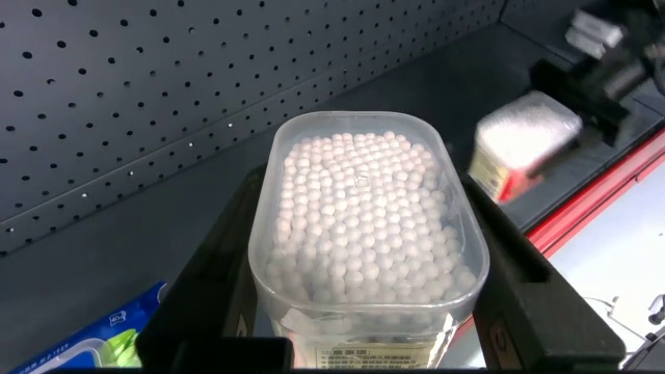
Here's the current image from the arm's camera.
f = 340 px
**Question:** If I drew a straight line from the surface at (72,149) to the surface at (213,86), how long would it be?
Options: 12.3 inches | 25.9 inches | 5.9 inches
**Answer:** 5.9 inches

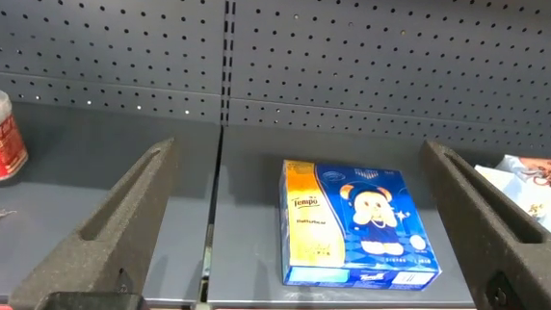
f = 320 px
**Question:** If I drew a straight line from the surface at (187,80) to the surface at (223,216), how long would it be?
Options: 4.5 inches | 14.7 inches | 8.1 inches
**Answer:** 8.1 inches

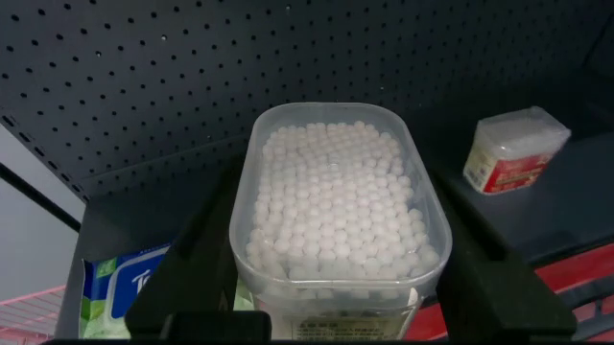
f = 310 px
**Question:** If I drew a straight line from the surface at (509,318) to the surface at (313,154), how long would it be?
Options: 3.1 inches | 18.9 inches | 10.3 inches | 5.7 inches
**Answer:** 3.1 inches

